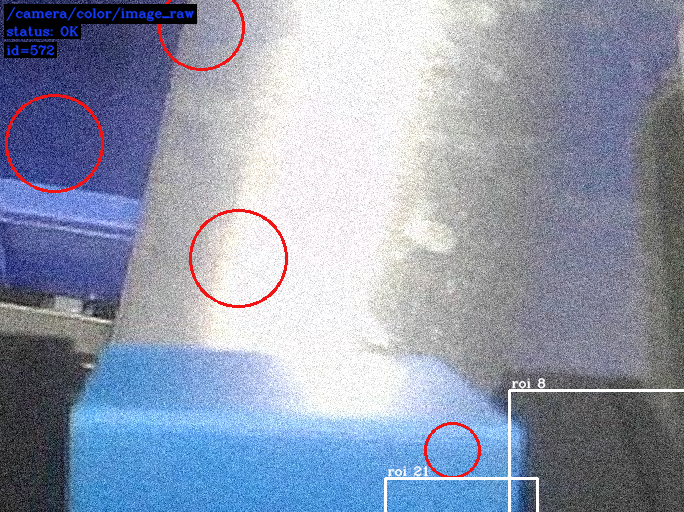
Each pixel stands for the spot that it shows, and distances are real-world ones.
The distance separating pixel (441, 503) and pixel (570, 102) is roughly 29.4 centimeters.
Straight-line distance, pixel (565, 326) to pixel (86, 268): 62.6 centimeters.
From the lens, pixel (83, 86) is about 104.0 centimeters away.
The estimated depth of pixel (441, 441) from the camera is 9.7 centimeters.
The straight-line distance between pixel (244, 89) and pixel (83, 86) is 70.4 centimeters.
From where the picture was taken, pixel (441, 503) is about 9.8 centimeters away.
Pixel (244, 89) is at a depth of 36.5 centimeters.
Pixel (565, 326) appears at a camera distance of 33.6 centimeters.
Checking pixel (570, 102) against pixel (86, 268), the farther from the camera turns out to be pixel (86, 268).
